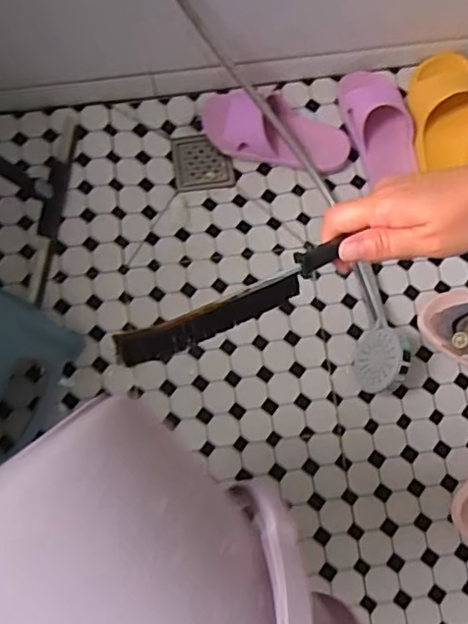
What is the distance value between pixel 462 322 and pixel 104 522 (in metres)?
0.710

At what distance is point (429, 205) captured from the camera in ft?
1.150

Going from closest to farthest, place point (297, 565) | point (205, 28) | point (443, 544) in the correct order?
point (297, 565) < point (443, 544) < point (205, 28)

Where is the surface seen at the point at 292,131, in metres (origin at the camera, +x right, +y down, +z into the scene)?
(0.095, -0.291, 0.964)

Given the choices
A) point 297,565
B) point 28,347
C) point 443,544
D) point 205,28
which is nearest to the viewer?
point 297,565

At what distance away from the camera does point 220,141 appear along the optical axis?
3.309 ft

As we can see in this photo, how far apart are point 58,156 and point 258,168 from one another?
0.329 m

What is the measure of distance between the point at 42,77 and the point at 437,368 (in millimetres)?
771

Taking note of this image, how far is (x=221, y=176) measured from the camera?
39.90 inches

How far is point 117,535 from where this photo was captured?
1.065 ft

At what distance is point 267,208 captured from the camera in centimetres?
97.5

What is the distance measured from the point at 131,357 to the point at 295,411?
0.580 metres

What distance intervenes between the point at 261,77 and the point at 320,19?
0.131 meters

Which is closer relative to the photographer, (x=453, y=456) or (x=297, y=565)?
(x=297, y=565)

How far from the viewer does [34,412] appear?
866mm

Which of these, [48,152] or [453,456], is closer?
[453,456]

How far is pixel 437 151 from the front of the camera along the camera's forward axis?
0.951 m

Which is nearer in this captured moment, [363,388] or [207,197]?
[363,388]

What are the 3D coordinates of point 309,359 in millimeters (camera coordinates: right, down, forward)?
(118, 75, 910)

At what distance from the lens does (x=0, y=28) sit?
0.853 meters

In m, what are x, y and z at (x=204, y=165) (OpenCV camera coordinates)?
(-0.049, -0.249, 1.018)

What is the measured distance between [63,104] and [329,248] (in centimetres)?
79.2

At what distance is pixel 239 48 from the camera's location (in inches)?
37.84
